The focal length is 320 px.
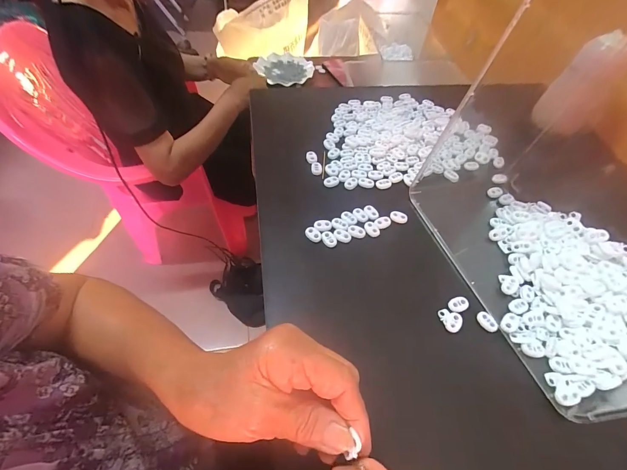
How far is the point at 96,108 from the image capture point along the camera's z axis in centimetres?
68.0

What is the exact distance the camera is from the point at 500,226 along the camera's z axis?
407 millimetres

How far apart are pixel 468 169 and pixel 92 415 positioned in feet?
1.713

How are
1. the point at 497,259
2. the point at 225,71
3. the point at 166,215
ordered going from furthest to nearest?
the point at 166,215
the point at 225,71
the point at 497,259

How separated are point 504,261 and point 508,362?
0.123m

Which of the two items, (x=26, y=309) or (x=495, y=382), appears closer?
(x=26, y=309)

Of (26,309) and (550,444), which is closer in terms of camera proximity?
(26,309)

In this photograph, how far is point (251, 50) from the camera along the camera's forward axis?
1.427 metres

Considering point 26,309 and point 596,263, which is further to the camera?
point 596,263

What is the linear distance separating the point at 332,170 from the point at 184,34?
259.9 centimetres

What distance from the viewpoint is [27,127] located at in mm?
738

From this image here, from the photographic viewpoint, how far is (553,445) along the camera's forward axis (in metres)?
0.277

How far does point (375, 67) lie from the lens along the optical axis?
849 mm

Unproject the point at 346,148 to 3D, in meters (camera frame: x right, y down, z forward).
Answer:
(0.050, -0.132, 0.482)

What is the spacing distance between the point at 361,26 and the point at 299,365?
154.8 cm

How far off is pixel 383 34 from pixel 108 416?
182.2 centimetres

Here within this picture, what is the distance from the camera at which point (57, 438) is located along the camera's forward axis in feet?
0.676

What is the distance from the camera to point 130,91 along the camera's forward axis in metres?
0.627

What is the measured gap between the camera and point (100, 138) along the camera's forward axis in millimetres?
985

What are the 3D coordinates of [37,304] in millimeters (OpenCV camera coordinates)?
(-216, 54, 247)

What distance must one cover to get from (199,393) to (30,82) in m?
1.054

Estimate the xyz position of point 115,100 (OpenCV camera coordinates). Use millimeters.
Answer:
(-404, -275, 643)

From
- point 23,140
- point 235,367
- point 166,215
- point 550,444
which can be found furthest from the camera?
point 166,215
